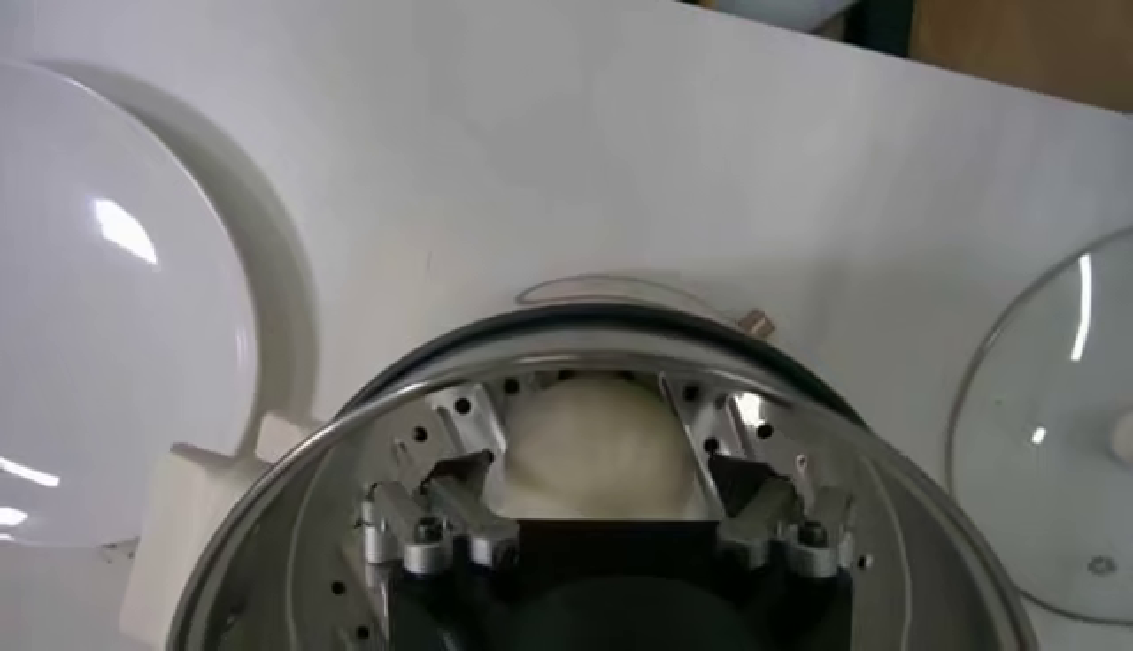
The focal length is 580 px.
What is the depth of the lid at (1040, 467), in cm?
40.4
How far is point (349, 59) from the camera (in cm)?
35.2
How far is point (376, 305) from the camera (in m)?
0.385
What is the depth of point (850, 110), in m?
0.353
